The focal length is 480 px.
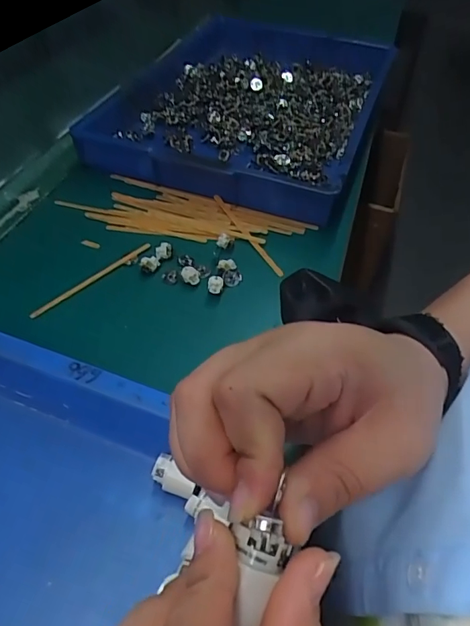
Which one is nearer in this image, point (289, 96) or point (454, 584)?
point (454, 584)

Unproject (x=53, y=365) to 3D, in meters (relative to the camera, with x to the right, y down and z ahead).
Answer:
(-0.115, 0.033, 0.302)

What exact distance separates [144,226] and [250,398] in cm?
34.2

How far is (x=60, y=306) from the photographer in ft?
1.26

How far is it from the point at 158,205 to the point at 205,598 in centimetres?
41.3

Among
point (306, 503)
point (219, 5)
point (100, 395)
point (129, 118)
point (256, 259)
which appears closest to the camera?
point (306, 503)

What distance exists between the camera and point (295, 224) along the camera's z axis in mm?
472

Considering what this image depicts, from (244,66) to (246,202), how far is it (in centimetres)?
32.6

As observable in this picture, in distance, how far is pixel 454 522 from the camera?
6.77 inches

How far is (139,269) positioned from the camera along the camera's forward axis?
0.42 m

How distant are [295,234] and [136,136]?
0.24 m

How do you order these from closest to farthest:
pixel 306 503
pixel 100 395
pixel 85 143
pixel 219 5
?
pixel 306 503, pixel 100 395, pixel 85 143, pixel 219 5

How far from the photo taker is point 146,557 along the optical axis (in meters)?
0.26

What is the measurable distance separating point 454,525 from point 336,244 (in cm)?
32.4

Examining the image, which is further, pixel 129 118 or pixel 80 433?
pixel 129 118

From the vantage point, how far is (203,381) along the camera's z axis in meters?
0.16

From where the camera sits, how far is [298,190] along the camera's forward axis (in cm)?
44.0

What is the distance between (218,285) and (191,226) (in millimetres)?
95

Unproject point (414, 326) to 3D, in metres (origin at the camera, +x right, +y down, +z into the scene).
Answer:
(0.084, 0.006, 0.223)

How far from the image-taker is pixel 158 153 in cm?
46.3

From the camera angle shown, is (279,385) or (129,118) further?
(129,118)

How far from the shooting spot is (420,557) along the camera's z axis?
17.8 cm

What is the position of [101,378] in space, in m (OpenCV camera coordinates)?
(-0.083, 0.041, 0.296)
